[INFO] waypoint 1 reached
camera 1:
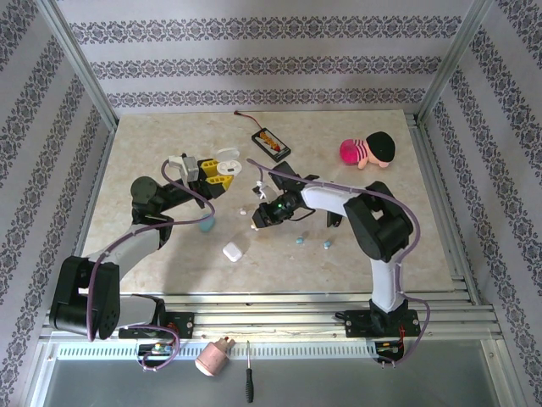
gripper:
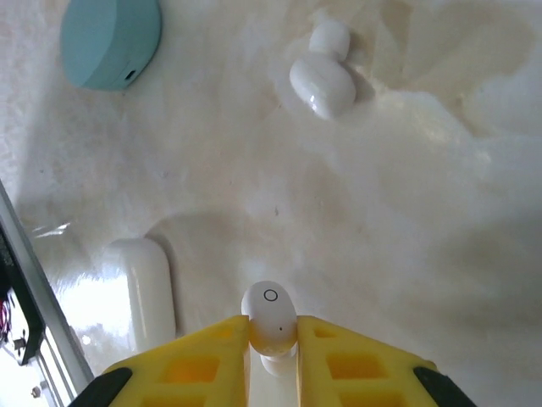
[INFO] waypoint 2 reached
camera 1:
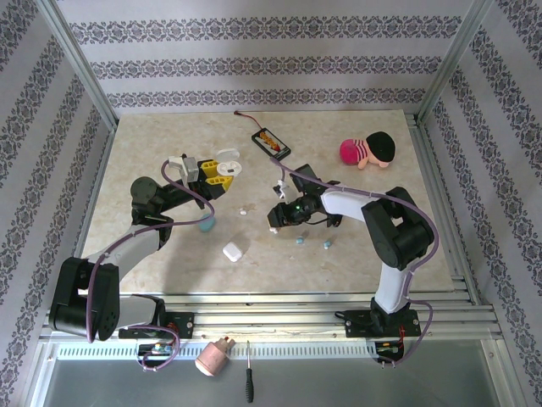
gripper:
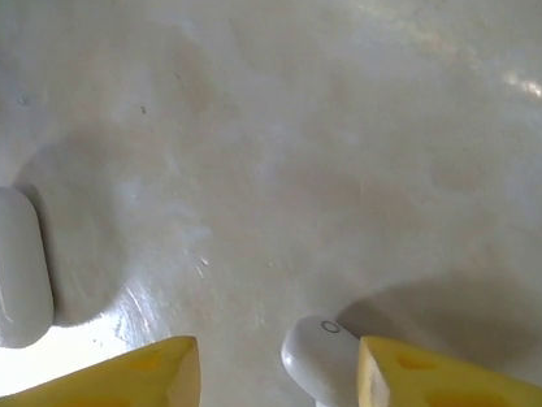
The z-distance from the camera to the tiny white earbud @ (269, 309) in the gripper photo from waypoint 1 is 9.3cm.
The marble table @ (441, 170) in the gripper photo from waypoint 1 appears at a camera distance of 8.9cm.
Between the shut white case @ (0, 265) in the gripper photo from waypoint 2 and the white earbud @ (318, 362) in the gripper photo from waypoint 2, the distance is 12.6cm.
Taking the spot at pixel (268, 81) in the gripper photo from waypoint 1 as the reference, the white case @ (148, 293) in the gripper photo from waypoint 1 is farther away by 3.5cm.
